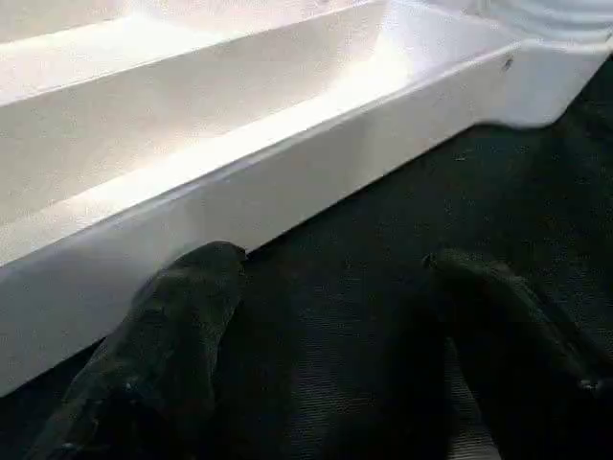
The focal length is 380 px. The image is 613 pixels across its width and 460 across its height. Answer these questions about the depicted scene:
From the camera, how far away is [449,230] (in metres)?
0.142

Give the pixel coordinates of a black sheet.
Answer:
(383, 278)

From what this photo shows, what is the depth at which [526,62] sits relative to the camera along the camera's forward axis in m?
0.162

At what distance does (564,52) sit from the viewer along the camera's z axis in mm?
157
